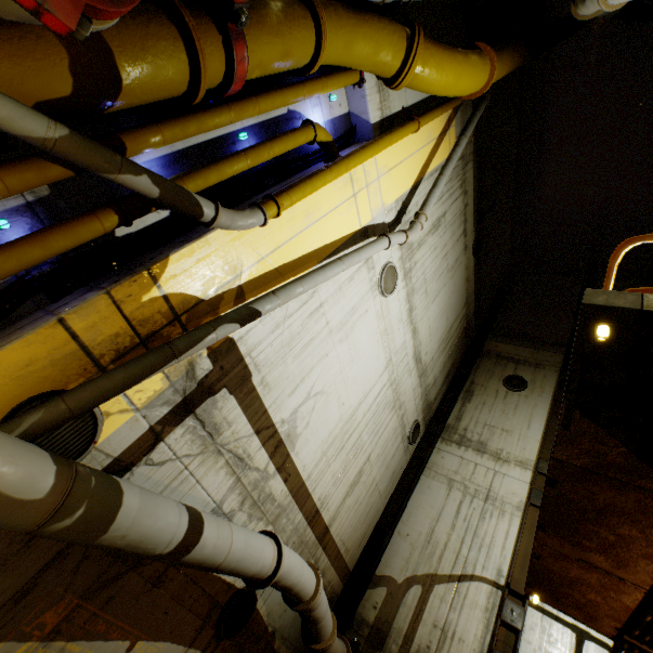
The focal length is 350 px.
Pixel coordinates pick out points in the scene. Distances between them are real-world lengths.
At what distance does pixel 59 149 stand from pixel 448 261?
10.4 m

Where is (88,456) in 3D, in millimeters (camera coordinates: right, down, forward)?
(-2453, 1339, 3614)

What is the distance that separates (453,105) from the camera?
27.4 feet

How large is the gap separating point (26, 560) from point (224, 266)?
3.57 metres

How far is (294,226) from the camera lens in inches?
212

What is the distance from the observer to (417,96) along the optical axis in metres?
7.73

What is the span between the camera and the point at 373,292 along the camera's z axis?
7.65 metres

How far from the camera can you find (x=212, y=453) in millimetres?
4887

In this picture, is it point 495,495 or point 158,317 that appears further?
point 495,495

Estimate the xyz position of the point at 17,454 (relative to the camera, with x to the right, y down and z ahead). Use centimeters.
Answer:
(-196, 81, 223)

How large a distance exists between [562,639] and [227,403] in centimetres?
893

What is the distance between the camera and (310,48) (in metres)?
4.77

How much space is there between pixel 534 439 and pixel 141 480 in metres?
11.4

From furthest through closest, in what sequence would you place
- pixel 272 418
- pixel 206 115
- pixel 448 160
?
pixel 448 160, pixel 272 418, pixel 206 115

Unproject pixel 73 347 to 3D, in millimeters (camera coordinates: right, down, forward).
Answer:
(-2413, 195, 3342)

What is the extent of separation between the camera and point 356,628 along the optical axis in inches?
332

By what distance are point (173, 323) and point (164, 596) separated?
368 centimetres

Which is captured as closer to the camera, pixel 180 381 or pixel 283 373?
pixel 180 381

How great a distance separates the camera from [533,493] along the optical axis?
9603 mm

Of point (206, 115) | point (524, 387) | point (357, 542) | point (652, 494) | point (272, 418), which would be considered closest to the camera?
point (652, 494)

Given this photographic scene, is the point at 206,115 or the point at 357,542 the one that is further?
the point at 357,542

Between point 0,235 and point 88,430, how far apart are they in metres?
1.97

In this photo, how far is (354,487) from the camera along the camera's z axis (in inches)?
337
